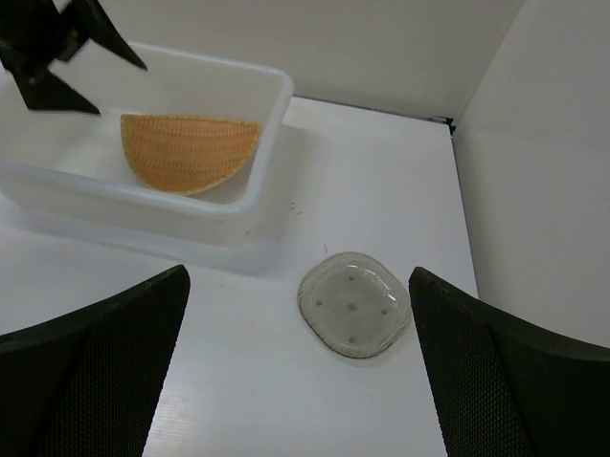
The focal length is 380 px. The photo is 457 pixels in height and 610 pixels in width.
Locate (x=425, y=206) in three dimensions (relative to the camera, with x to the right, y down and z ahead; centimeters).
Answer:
(20.6, -3.7, 63.6)

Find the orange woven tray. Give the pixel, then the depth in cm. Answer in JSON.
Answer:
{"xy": [188, 150], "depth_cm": 61.5}

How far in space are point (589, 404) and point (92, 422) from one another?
0.098 m

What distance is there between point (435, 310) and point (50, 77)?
48.4 centimetres

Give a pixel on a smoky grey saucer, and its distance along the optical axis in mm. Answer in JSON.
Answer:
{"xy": [354, 303], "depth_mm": 514}

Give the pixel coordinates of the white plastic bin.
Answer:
(271, 104)

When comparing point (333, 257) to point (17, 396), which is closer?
point (17, 396)

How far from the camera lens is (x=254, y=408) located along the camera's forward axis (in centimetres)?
42.4

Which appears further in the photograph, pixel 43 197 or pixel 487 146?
pixel 487 146

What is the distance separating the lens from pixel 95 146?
62.6 centimetres

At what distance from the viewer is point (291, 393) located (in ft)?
1.436

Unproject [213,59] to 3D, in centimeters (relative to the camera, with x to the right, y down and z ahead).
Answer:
(-14.9, -27.4, 60.6)

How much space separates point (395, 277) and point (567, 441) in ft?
1.626

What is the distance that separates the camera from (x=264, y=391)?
436 mm

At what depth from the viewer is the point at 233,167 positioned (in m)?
0.586

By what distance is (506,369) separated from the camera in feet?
0.243

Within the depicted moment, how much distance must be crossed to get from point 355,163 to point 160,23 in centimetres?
45.9

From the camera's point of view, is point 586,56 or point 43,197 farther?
point 43,197

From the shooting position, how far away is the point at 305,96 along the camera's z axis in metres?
0.813

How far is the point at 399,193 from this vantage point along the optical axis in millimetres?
648
